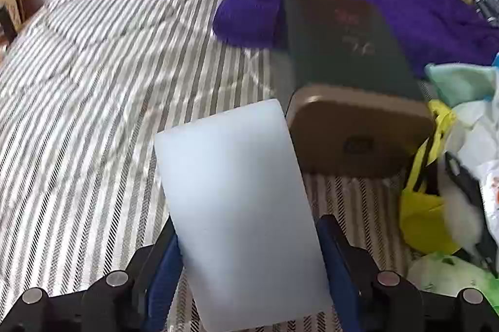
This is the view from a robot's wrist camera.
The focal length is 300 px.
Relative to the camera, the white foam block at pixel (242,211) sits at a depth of 9.5 cm.
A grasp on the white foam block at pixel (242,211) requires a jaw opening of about 4.4 cm.
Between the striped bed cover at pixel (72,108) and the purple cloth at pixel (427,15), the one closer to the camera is the striped bed cover.
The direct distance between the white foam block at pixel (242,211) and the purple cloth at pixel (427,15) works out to 39.7 cm.
